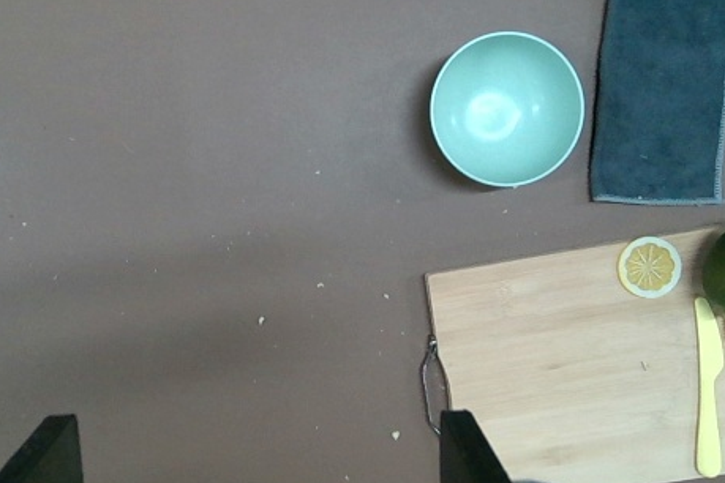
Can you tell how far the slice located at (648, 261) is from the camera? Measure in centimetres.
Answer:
Close to 56.8 cm.
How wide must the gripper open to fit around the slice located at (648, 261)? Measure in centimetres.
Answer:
I'd estimate 6.0 cm.
